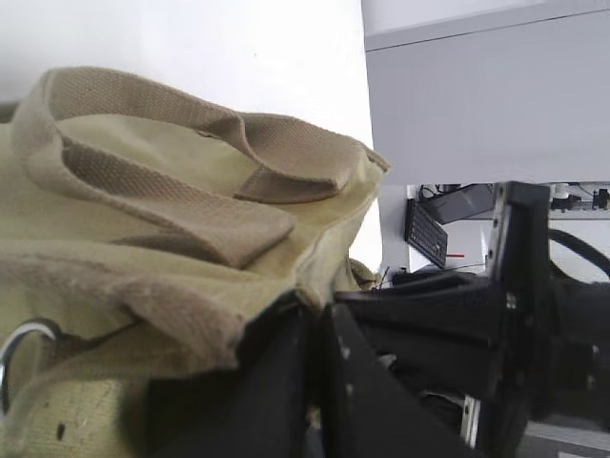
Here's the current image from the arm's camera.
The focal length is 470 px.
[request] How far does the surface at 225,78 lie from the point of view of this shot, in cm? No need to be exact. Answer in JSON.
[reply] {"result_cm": 42}
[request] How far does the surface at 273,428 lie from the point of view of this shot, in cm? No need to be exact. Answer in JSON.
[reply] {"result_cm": 7}
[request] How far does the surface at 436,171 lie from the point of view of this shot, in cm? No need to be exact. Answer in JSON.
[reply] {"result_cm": 110}
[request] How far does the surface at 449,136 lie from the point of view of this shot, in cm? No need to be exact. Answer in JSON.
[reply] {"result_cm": 105}
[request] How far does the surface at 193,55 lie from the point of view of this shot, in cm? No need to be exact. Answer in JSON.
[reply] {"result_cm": 38}
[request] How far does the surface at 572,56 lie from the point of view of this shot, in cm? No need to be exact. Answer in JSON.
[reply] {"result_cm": 88}
